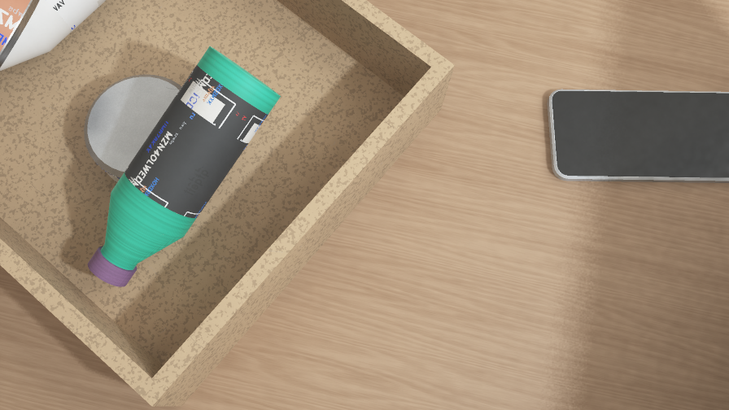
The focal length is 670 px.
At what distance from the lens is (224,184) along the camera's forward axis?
52.2cm

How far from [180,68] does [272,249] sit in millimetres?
202

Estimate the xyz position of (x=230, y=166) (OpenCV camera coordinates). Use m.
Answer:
(-0.091, -0.026, 0.460)

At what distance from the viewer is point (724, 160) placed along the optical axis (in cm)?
53.0

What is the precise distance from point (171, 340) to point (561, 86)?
0.37 meters

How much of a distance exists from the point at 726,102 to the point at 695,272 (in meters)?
0.14

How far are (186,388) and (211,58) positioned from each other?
220 mm

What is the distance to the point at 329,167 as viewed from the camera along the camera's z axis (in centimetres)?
52.8

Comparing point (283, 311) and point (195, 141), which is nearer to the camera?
point (195, 141)

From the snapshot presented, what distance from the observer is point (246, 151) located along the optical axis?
0.53 metres

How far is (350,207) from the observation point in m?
0.50

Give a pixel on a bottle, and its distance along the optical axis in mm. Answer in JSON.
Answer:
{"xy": [181, 163], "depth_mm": 436}

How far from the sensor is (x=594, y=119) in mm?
538

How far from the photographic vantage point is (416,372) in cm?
48.8

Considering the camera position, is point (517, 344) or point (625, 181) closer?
point (517, 344)

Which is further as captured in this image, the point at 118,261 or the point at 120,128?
the point at 120,128

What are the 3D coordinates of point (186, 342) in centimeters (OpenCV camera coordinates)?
(-11.0, 8.5, 41.7)

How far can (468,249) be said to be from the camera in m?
0.52
